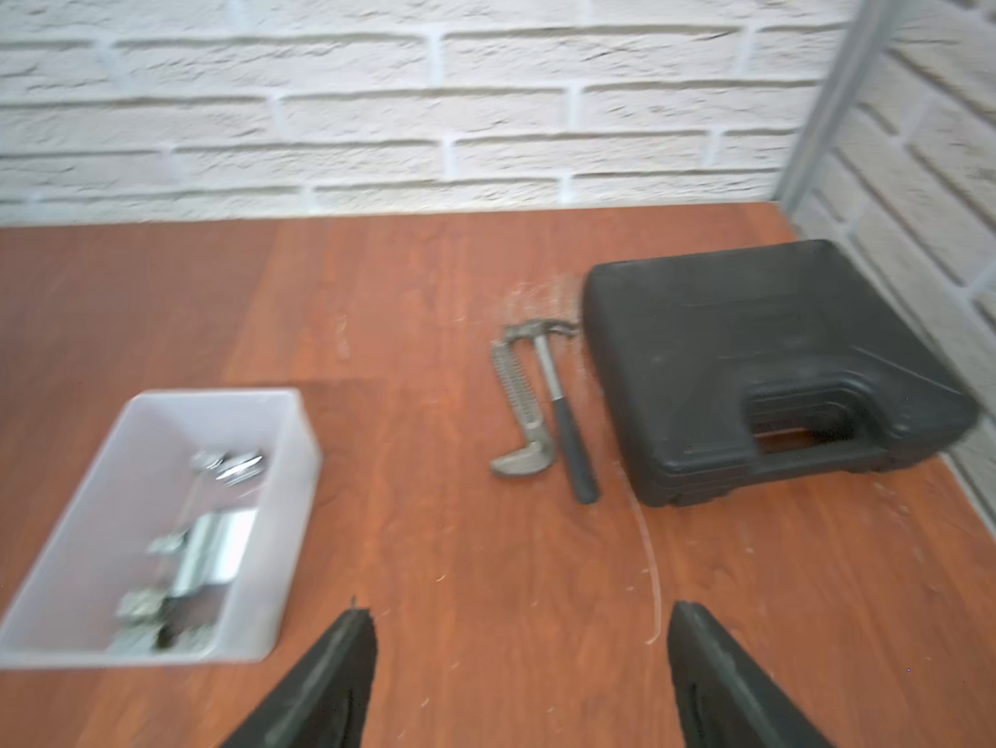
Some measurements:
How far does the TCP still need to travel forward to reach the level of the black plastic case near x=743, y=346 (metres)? Around 0.250 m
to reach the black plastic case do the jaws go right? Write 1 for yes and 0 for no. 1
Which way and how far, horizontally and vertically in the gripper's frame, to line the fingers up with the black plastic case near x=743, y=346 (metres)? Right by 0.164 m; down by 0.037 m
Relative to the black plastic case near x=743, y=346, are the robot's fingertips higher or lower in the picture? Lower
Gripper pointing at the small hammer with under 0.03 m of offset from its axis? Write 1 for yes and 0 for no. 0
